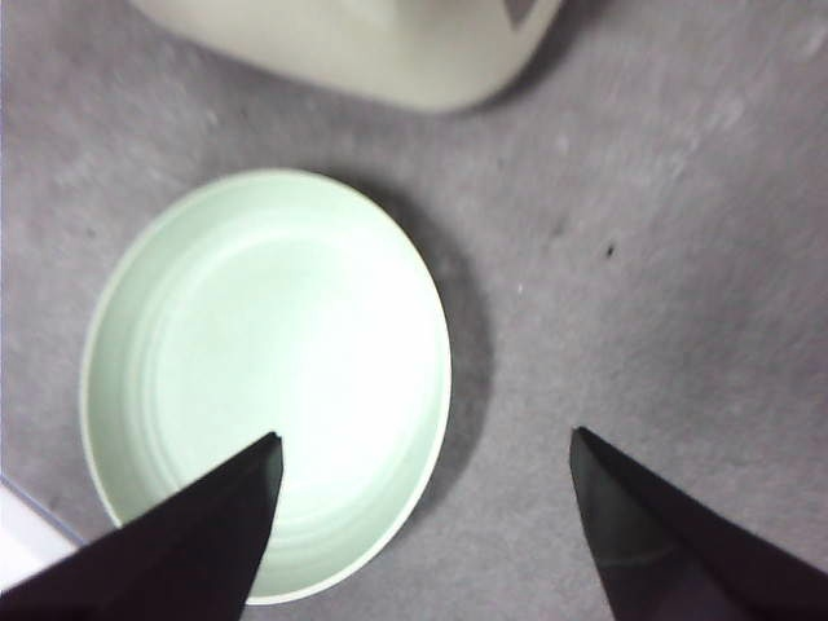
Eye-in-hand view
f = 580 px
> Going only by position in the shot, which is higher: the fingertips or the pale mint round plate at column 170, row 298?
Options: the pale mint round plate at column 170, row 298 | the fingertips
the pale mint round plate at column 170, row 298
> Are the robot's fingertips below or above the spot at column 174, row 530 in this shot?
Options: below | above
above
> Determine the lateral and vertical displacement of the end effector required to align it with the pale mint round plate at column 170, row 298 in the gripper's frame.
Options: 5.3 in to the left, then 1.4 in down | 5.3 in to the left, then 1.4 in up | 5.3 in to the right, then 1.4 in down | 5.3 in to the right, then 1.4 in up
5.3 in to the left, then 1.4 in down
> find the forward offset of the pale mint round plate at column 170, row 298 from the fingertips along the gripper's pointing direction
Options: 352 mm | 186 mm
186 mm
